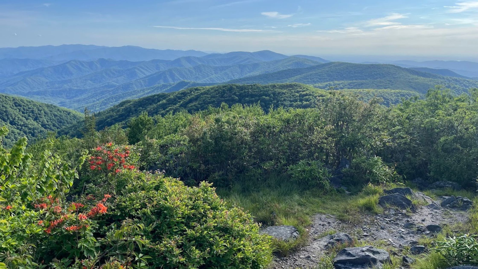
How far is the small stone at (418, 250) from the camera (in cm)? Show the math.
Opposite edges: (409, 250), (426, 248)
Real span ≈ 27.8 cm
Span in pixels = √((426 − 409)² + (250 − 248)²) = 17 px
Focal length ≈ 270 px
Distance = focal length × real span / span in pixels = 270 × 27.8 / 17 = 441.5 cm
